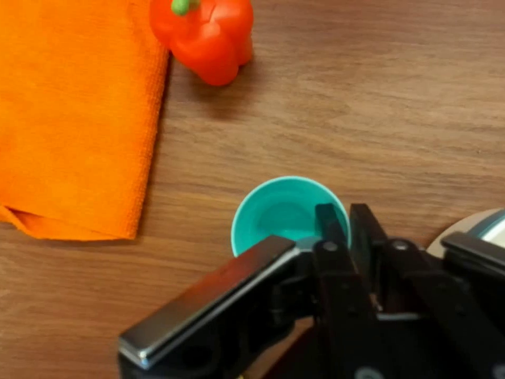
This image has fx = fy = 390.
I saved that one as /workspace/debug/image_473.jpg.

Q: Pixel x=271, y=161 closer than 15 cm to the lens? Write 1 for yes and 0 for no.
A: 0
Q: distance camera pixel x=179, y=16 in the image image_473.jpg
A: 18.0 cm.
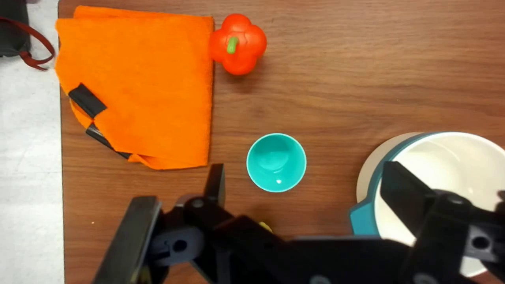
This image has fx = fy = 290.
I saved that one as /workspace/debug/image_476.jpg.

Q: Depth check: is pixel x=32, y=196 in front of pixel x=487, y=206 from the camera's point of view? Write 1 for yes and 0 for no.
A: 0
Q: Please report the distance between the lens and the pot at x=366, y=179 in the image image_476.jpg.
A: 28.1 cm.
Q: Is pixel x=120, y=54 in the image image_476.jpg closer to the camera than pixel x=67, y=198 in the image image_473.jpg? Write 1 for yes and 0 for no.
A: 0
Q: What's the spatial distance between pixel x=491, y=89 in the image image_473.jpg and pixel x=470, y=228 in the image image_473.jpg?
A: 9.7 cm.
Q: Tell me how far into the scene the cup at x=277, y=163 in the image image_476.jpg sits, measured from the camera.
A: 31.3 cm.
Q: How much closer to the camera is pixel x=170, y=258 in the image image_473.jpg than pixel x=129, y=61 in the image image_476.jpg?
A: 5.3 cm.
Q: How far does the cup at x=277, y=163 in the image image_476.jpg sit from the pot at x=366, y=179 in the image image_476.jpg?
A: 9.1 cm.
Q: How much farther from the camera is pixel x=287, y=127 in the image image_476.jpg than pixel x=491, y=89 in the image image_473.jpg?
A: 8.1 cm.
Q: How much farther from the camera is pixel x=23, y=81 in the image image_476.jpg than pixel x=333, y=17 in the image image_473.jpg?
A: 7.2 cm.
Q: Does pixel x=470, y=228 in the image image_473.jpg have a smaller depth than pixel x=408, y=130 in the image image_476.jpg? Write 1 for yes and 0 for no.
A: 1
